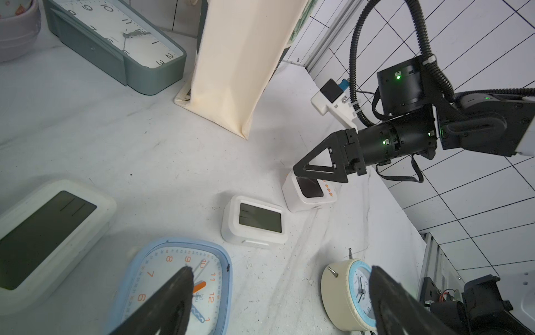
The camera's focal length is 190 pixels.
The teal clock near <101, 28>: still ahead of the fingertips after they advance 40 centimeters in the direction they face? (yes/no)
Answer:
No.
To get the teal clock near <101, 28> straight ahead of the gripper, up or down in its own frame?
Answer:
Up.
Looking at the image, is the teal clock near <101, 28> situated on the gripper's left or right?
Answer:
Left.
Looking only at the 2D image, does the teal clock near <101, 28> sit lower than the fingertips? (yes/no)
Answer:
No.
